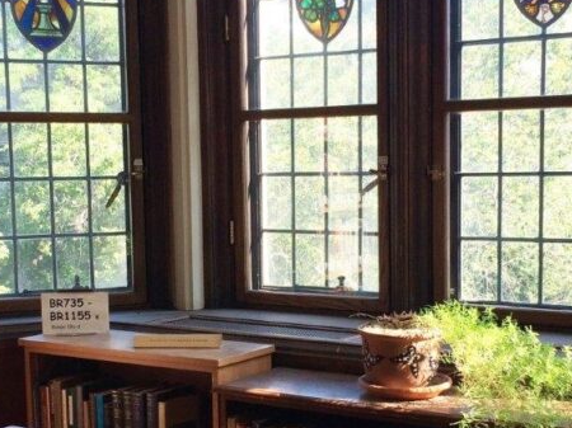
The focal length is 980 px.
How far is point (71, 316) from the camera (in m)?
3.74
